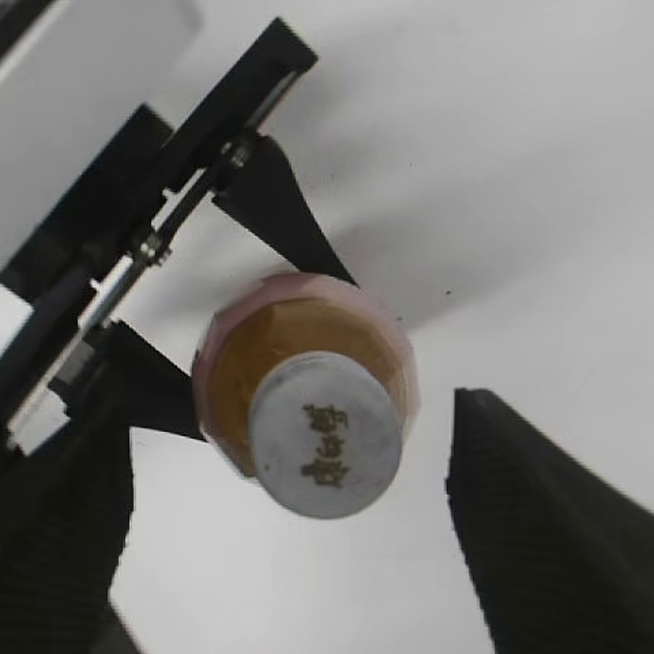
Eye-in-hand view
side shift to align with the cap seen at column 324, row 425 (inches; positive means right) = +0.2
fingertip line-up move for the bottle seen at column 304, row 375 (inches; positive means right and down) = [+0.1, -0.2]
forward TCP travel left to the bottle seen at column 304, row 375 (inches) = 0.6
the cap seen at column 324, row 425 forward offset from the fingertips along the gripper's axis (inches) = 0.3
